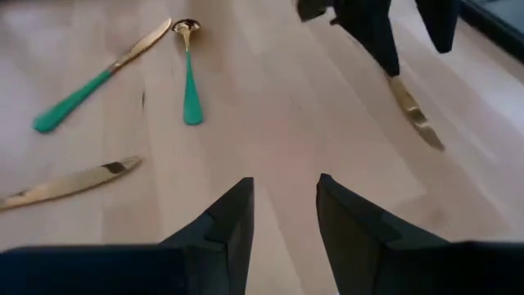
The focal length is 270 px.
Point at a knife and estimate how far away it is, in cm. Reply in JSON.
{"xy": [46, 122], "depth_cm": 27.7}
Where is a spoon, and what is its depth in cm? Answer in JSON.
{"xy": [186, 25], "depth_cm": 37.6}
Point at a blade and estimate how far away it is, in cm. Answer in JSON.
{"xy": [146, 42], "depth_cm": 36.1}
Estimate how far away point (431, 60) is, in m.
0.351
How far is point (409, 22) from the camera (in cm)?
40.2
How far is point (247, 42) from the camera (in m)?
0.366
